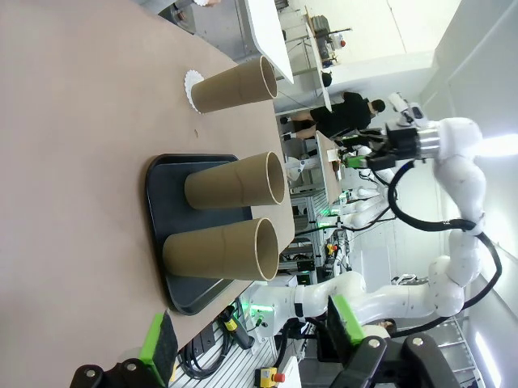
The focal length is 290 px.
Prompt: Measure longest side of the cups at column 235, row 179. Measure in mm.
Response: 172 mm

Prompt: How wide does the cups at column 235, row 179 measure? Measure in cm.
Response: 7.2 cm

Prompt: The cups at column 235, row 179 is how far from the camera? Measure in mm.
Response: 445 mm

